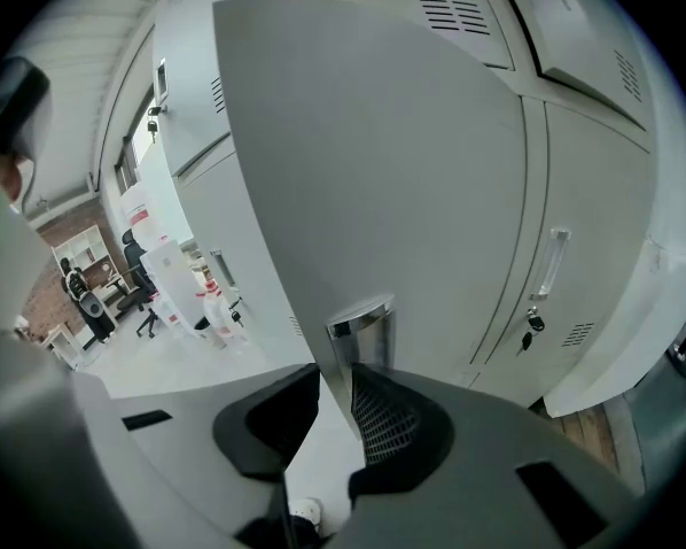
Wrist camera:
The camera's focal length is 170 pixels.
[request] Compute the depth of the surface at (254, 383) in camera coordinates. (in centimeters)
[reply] 6.9 cm.
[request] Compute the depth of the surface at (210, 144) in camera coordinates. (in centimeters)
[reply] 19.4 cm.
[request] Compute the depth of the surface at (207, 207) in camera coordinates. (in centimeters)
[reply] 26.6 cm.
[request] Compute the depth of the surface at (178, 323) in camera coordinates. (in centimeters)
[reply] 127.3 cm.
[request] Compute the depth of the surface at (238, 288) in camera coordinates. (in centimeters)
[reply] 36.7 cm.
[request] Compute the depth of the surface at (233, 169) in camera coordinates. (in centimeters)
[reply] 21.3 cm.
